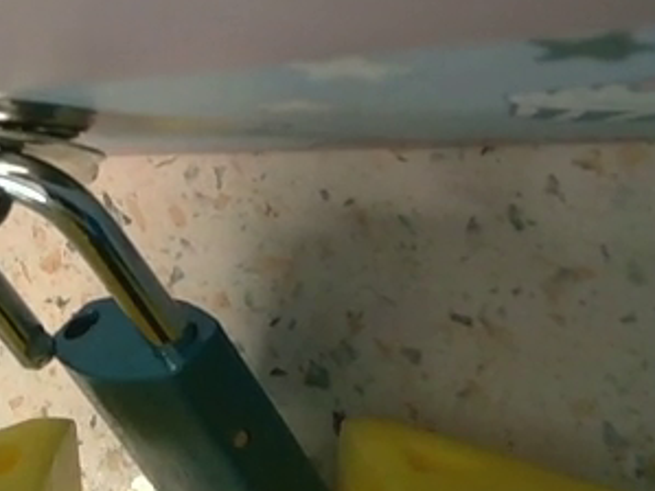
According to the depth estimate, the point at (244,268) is 10.9 centimeters from the camera.
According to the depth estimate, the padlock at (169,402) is 8.0 centimeters from the camera.
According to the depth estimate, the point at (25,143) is 7.6 centimeters from the camera.
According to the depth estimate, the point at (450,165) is 9.7 centimeters from the camera.
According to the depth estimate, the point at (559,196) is 9.2 centimeters from the camera.
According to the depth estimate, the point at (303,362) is 10.5 centimeters from the camera.
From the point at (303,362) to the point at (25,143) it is 4.4 centimeters.
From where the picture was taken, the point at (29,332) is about 8.7 centimeters away.
